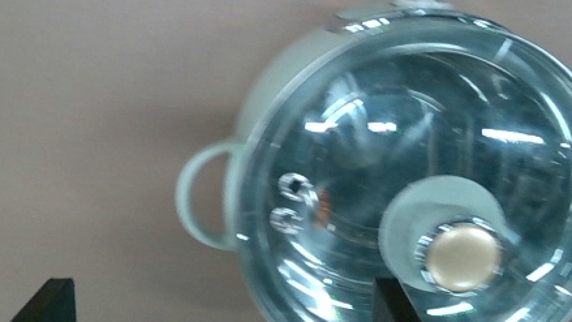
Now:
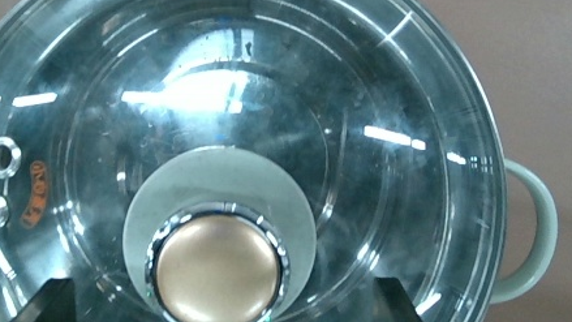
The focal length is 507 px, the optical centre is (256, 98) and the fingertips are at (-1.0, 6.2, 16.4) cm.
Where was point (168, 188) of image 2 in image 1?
[416, 205]
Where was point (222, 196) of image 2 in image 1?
[455, 209]
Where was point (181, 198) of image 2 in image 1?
[425, 211]
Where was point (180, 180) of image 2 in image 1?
[422, 199]
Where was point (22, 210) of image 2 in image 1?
[310, 219]
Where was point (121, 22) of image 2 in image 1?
[352, 84]
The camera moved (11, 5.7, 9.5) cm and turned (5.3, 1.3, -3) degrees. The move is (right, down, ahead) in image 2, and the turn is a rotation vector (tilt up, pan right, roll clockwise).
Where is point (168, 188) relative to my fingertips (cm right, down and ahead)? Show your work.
Same point in image 1: (416, 205)
Lens distortion: small
With the camera's turn undone = (416, 205) rotated by (-5.3, -1.3, 3) degrees = (400, 262)
Disparity in x = 400 - 168 = 232 px
Pixels from centre = 400 - 256 = 144 px
Depth = (focal length * move right - pixels from centre * move ahead) / disparity = (507 * 11 - 144 * 9.5) / 232 = (5577 - 1368) / 232 = 4209 / 232 = 18.1 cm
Right of the camera = (x - centre x) * depth / focal length = (168 - 256) * 18.1 / 507 = -3.1 cm
Down from the camera = (y - centre y) * depth / focal length = (188 - 98) * 18.1 / 507 = 3.2 cm
Offset = (right, down, depth) - fingertips = (-3.1, 3.2, 18.1) - (-1.0, 6.2, 16.4) = (-2.1, -3.0, 1.7) cm
Would the fingertips close on that exact spot? no
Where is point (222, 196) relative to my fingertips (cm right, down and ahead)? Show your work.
Same point in image 1: (455, 209)
Lens distortion: small
With the camera's turn undone = (455, 209) rotated by (-5.3, -1.3, 3) degrees = (439, 268)
Disparity in x = 439 - 222 = 217 px
Pixels from centre = 439 - 256 = 183 px
Depth = (focal length * move right - pixels from centre * move ahead) / disparity = (507 * 11 - 183 * 9.5) / 217 = (5577 - 1738.5) / 217 = 3838.5 / 217 = 17.7 cm
Right of the camera = (x - centre x) * depth / focal length = (222 - 256) * 17.7 / 507 = -1.2 cm
Down from the camera = (y - centre y) * depth / focal length = (196 - 98) * 17.7 / 507 = 3.4 cm
Offset = (right, down, depth) - fingertips = (-1.2, 3.4, 17.7) - (-1.0, 6.2, 16.4) = (-0.2, -2.8, 1.3) cm
Would the fingertips close on that exact spot? no
